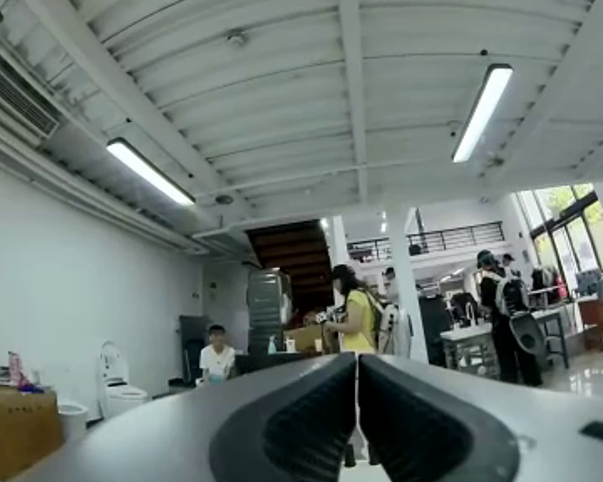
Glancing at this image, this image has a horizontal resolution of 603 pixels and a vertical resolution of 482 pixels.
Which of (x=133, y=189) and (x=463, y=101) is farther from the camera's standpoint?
(x=133, y=189)

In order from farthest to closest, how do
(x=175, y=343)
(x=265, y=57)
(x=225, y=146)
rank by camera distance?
(x=175, y=343) → (x=225, y=146) → (x=265, y=57)

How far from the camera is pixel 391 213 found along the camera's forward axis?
3.417 metres

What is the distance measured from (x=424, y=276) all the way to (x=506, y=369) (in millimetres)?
3059

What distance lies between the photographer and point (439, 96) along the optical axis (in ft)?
6.173

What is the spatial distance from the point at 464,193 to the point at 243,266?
436.1cm

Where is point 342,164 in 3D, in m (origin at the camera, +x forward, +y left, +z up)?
(2.980, -0.484, 0.938)

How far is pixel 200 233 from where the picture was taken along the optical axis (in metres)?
4.199

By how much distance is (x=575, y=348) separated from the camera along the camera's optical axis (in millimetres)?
2212

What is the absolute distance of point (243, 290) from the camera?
5105 mm

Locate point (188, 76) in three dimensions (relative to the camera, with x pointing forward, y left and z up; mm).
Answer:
(1738, 932, 1260)

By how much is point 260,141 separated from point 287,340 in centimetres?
222.8

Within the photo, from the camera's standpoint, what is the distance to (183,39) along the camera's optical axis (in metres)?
1.433

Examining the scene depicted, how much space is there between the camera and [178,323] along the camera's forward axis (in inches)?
170.31

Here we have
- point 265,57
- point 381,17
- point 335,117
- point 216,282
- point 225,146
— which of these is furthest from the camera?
point 216,282

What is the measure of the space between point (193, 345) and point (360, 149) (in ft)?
13.492

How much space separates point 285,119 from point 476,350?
3585 mm

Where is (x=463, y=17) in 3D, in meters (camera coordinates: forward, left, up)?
(1.148, -1.045, 1.582)

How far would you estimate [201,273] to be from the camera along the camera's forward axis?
523.2 centimetres

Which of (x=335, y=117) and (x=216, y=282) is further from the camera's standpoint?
(x=216, y=282)

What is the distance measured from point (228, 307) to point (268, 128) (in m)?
3.711

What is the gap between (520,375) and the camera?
1977 millimetres

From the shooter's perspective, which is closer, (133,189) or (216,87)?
(216,87)
